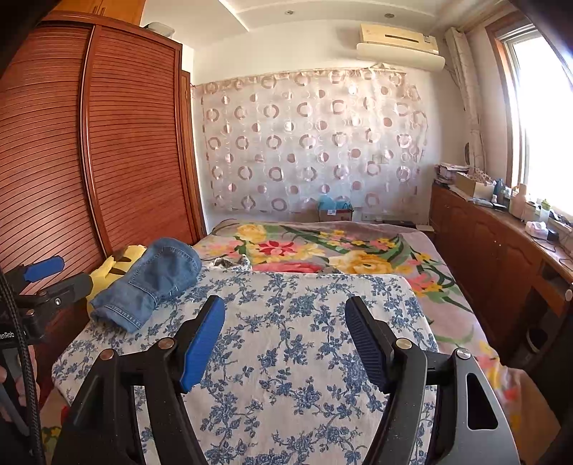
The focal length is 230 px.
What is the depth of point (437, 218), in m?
1.743
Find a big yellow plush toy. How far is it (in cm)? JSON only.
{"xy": [114, 267], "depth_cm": 69.6}
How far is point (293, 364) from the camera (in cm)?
32.4
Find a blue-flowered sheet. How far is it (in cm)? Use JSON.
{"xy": [285, 391], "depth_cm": 27.4}
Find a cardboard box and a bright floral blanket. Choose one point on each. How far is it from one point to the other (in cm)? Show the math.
Cardboard box: pixel (333, 215), depth ≈ 196.3 cm
Bright floral blanket: pixel (349, 247), depth ≈ 125.5 cm
Gap in the image plane ≈ 28.4 cm
Depth gap = 196.3 - 125.5 = 70.8 cm
Straight-line distance = sqrt(gap in the image plane^2 + depth gap^2) = sqrt(28.4^2 + 70.8^2) = 76.3 cm
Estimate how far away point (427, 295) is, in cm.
81.1
